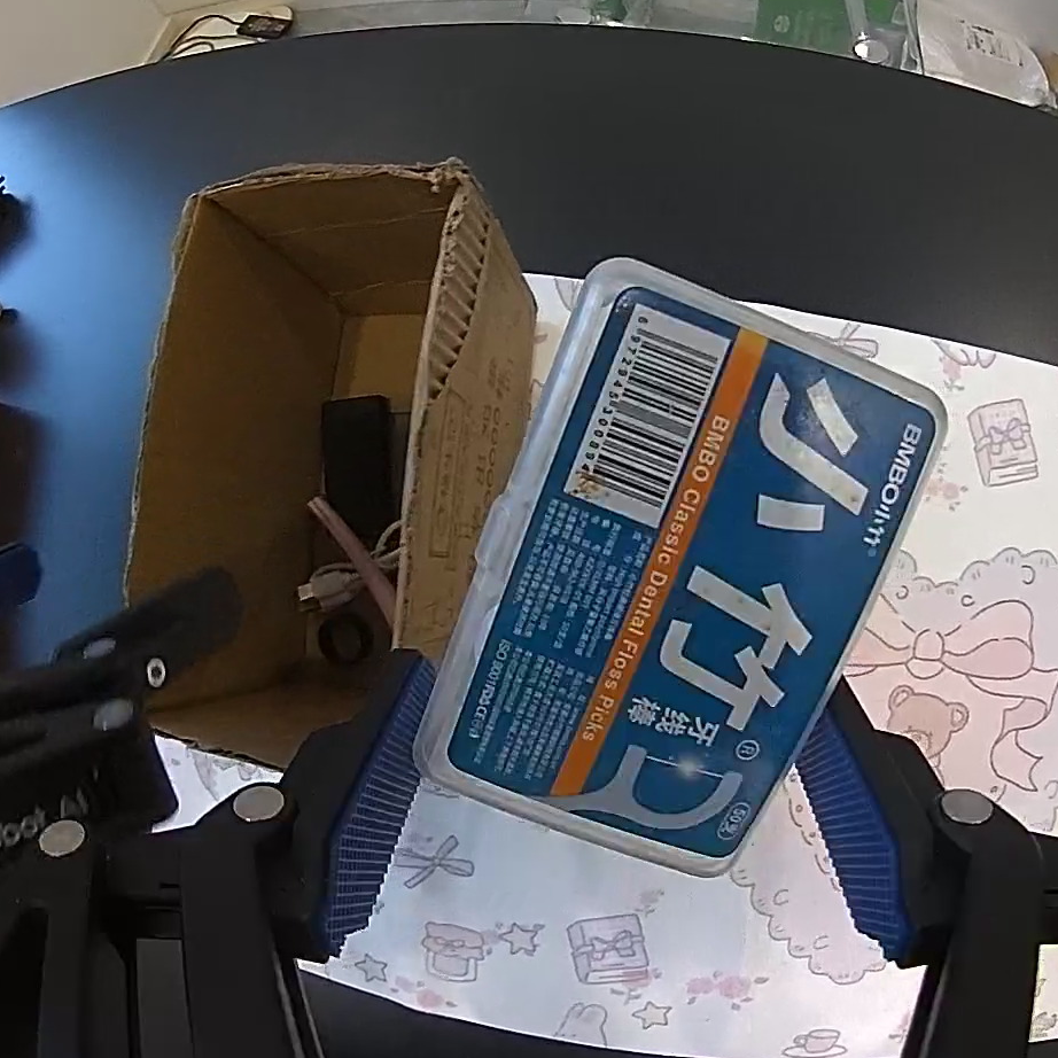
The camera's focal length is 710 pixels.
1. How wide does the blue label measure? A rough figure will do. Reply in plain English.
The estimated width of the blue label is 5 centimeters.
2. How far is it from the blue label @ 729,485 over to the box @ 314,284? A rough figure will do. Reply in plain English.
The distance from the blue label @ 729,485 to the box @ 314,284 is 27 centimeters.
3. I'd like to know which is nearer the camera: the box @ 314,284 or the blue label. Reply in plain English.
The box @ 314,284 and the blue label differ in depth, and the closer of them is the blue label.
